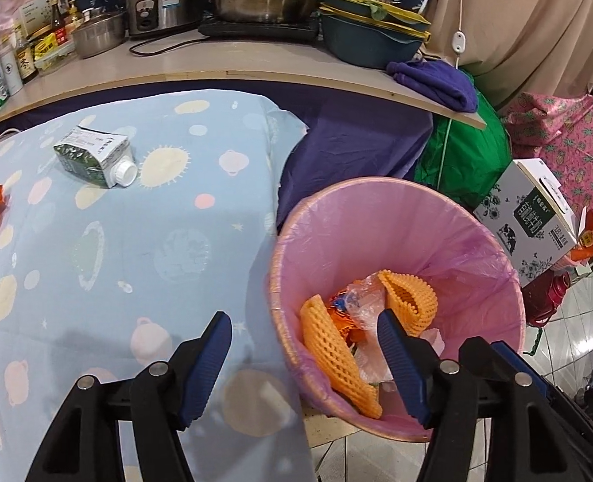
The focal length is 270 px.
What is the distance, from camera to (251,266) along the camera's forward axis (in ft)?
0.744

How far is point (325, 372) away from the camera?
215 millimetres

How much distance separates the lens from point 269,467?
139mm

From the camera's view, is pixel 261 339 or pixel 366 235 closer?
pixel 261 339

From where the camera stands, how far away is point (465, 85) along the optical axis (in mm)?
425

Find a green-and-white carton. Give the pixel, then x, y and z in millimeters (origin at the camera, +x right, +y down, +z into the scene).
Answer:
(92, 156), at (-214, -88, 216)

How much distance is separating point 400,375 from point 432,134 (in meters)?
0.641

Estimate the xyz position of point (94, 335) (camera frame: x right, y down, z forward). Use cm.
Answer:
(-16.4, 7.5, 16.5)

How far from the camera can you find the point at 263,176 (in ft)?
0.954

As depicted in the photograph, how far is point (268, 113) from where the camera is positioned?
1.322 ft

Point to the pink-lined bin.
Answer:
(470,237)

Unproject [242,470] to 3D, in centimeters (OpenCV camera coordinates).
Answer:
(-3.8, 15.7, 13.5)

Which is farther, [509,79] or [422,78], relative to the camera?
[509,79]

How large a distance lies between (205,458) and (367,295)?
214 mm

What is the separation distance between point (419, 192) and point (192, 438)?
30.7 cm

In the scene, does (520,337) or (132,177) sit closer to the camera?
(520,337)

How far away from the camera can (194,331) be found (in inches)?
7.36

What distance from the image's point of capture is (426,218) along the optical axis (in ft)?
0.922

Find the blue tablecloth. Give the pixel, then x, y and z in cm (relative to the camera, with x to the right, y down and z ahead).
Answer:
[124,264], at (-15.1, 2.0, 20.5)

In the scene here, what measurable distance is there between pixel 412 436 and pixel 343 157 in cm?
60.0
